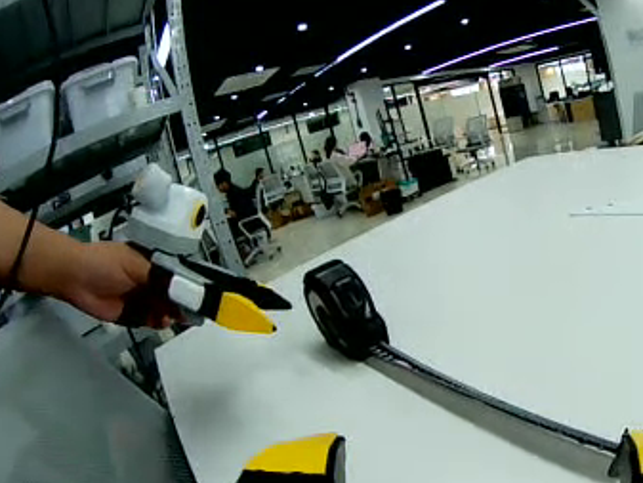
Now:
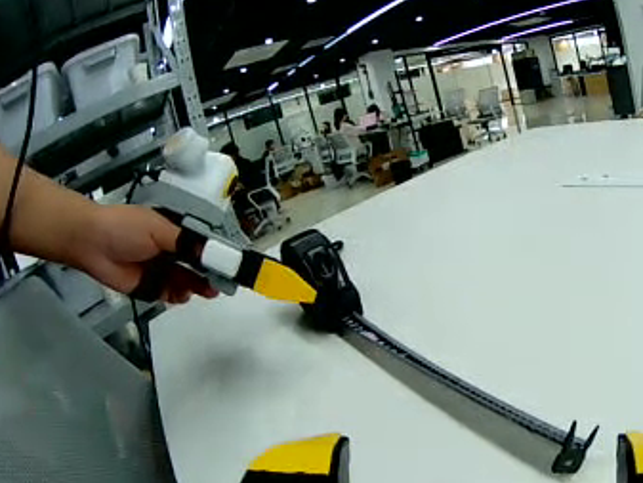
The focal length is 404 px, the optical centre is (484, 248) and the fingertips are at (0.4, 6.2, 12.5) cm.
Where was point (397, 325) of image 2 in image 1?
[426, 352]
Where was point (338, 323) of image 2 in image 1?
[366, 352]
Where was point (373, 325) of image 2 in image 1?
[403, 354]
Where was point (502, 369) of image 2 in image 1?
[528, 389]
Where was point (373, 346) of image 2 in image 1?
[406, 373]
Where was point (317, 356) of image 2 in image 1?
[343, 382]
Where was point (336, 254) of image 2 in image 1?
[362, 285]
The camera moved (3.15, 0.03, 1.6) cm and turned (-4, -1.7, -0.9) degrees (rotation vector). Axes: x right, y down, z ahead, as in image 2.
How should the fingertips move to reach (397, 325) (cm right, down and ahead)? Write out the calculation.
In image 1: (426, 352)
Lens distortion: small
With the camera's turn undone = (426, 352) rotated by (4, 1.7, 0.9) degrees = (438, 321)
Disparity in x = 438 - 397 = 41 px
Pixels from centre = 438 - 484 = -46 px
Depth = (focal length * move right - pixels from centre * move ahead) / disparity = (404 * 3.15 - (-46) * 1.6) / 41 = (1272.6 - (-73.6)) / 41 = 1346.2 / 41 = 32.8 cm
Right of the camera ≈ -7.2 cm
Down from the camera ≈ 6.4 cm
Offset = (right, down, depth) - fingertips = (-7.2, 6.4, 32.8) - (0.4, 6.2, 12.5) = (-7.6, 0.2, 20.3) cm
Between the fingers? no
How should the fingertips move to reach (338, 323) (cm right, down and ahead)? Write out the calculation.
In image 1: (366, 352)
Lens distortion: small
With the camera's turn undone = (366, 352) rotated by (4, 1.7, 0.9) degrees = (379, 320)
Disparity in x = 379 - 338 = 41 px
Pixels from centre = 379 - 484 = -105 px
Depth = (focal length * move right - pixels from centre * move ahead) / disparity = (404 * 3.15 - (-105) * 1.6) / 41 = (1272.6 - (-168)) / 41 = 1440.6 / 41 = 35.1 cm
Right of the camera ≈ -13.4 cm
Down from the camera ≈ 6.9 cm
Offset = (right, down, depth) - fingertips = (-13.4, 6.9, 35.1) - (0.4, 6.2, 12.5) = (-13.8, 0.7, 22.6) cm
Between the fingers? no
